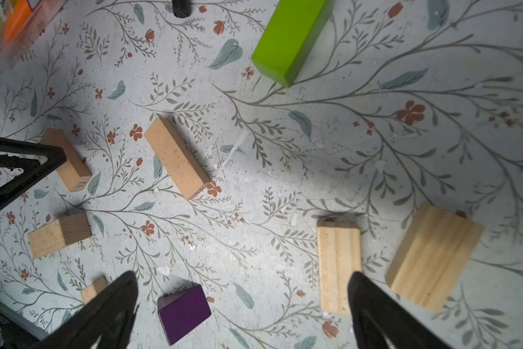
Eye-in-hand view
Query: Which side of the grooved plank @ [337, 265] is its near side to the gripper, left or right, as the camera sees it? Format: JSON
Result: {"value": "left"}
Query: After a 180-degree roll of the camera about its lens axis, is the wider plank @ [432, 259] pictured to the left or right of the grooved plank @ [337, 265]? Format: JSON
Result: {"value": "left"}
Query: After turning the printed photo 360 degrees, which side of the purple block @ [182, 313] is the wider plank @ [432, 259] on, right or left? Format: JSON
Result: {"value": "right"}
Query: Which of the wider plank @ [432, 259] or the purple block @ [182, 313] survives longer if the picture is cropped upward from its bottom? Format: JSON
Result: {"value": "the wider plank"}
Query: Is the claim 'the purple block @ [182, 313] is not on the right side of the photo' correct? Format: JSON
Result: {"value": "yes"}
